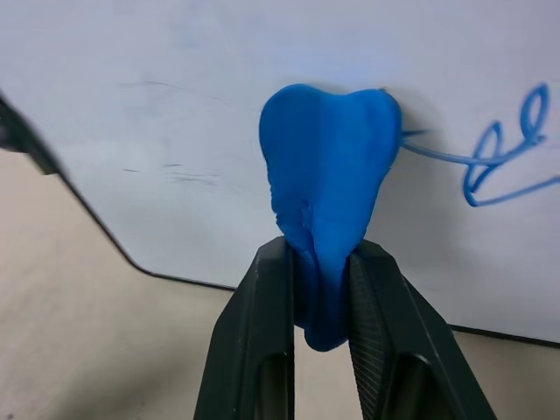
**Question:** what depth is pixel 487,243 at
No need to be exact.
**Answer:** As far as I can tell, pixel 487,243 is 117 millimetres from the camera.

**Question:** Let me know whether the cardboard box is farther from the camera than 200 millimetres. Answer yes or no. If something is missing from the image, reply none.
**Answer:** none

**Question:** Is an eraser in the frame? Answer yes or no.
**Answer:** Yes.

**Question:** Depth to pixel 367,129, please. No need to be exact.
**Answer:** Along the camera's viewing axis, pixel 367,129 is 83 millimetres out.

**Question:** Locate the drawings and estimate the distance from the camera (mm). If something is missing from the image, reply none.
**Answer:** 502,152, 94 millimetres

